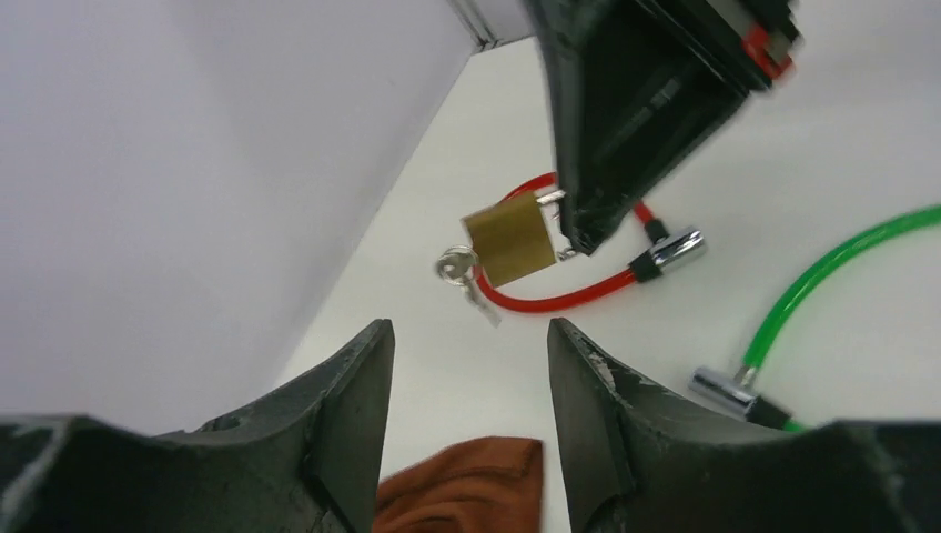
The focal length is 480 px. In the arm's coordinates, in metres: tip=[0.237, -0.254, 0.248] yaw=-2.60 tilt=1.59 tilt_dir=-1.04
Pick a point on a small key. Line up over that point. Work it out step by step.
Small key: pixel (455, 265)
Going straight down, the gripper lands at: (692, 502)
Offset right in the image ~ -0.017 m
Offset up in the image ~ 0.044 m
Image right, in the arm's axes = (cos(yaw), sin(yaw)) = (cos(-2.60), sin(-2.60)) = (-0.857, -0.516)
Image up, in the arm's axes = (-sin(yaw), cos(yaw)) = (0.516, -0.857)
Move = offset right * image right + offset up * image up = -0.017 * (-0.857, -0.516) + 0.044 * (0.516, -0.857) = (0.037, -0.029) m
Goal = tip + move = (0.237, -0.254) + (0.037, -0.029) = (0.274, -0.283) m
Distance to move = sqrt(0.037**2 + (-0.029)**2) = 0.047 m
Lined up before the move (within 0.02 m)? 0.047 >= 0.02, so no
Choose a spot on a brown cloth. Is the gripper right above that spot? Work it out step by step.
Brown cloth: pixel (468, 491)
Going straight down, the gripper lands at: (692, 502)
Offset right in the image ~ -0.160 m
Offset up in the image ~ 0.030 m
Image right, in the arm's axes = (cos(yaw), sin(yaw)) = (cos(-2.60), sin(-2.60)) = (-0.857, -0.516)
Image up, in the arm's axes = (-sin(yaw), cos(yaw)) = (0.516, -0.857)
Move = offset right * image right + offset up * image up = -0.160 * (-0.857, -0.516) + 0.030 * (0.516, -0.857) = (0.153, 0.057) m
Goal = tip + move = (0.237, -0.254) + (0.153, 0.057) = (0.390, -0.197) m
Distance to move = sqrt(0.153**2 + 0.057**2) = 0.163 m
Lined up (within 0.02 m)? 0.163 >= 0.02, so no
